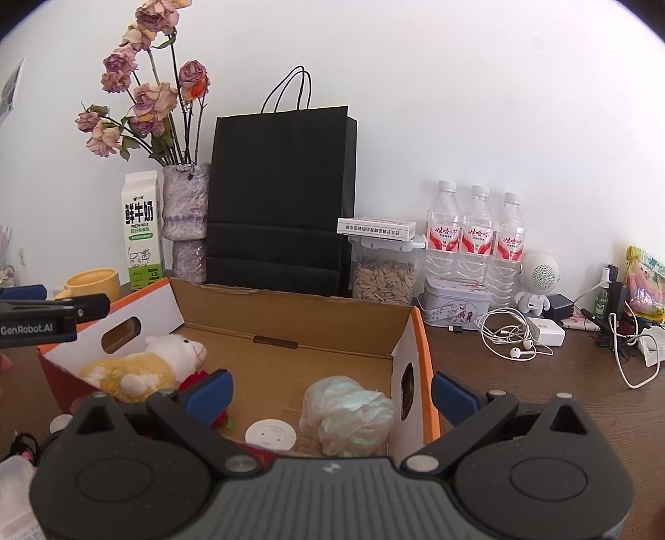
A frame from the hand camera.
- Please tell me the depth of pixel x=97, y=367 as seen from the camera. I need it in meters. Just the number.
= 0.202
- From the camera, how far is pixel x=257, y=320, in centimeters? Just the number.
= 37.7
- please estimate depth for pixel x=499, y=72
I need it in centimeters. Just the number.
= 40.6
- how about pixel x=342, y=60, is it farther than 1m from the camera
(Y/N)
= N
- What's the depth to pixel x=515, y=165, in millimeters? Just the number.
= 464
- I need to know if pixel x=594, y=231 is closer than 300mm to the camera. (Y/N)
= N
